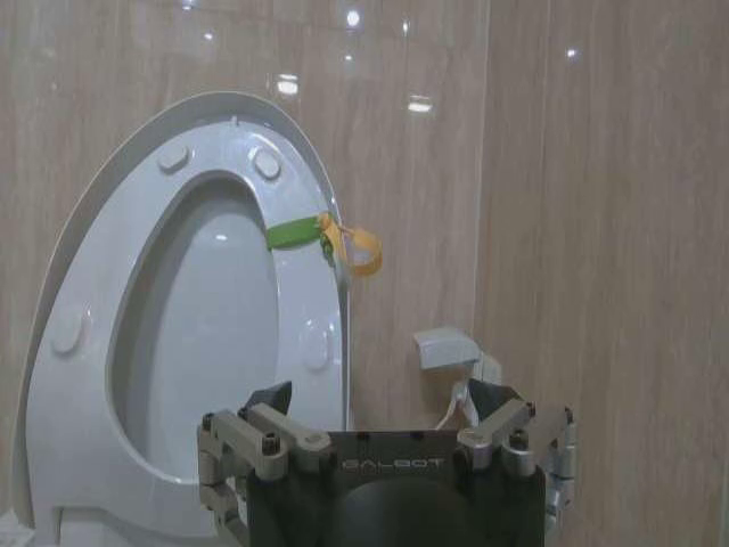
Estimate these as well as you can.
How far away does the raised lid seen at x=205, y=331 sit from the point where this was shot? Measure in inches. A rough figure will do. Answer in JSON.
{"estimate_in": 21}
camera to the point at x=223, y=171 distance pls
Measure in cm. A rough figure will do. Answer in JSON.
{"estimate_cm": 53}
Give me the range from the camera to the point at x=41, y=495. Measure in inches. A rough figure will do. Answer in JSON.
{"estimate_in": 17}
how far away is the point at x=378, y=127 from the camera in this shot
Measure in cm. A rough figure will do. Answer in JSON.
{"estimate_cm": 83}
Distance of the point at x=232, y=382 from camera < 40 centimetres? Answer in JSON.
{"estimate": false}
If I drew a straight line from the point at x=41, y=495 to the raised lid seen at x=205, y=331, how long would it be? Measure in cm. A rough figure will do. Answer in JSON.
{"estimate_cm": 22}
